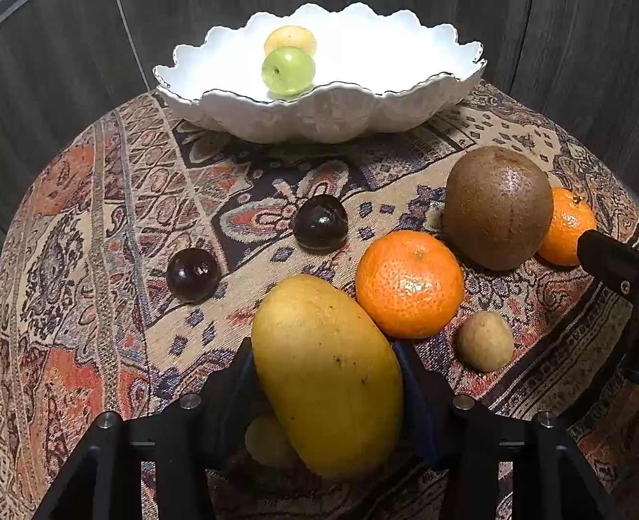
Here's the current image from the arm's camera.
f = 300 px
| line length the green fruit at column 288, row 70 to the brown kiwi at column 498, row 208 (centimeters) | 19.9 |
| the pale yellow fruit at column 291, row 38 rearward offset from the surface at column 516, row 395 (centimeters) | 13.3 |
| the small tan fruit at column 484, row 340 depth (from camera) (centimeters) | 10.3 |
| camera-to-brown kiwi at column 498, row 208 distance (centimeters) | 10.7 |
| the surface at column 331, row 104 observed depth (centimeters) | 13.7 |
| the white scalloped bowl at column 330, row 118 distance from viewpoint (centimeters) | 14.9 |
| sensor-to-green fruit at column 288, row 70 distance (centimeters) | 21.2 |
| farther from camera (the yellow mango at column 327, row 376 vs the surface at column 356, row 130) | surface at column 356, row 130 |
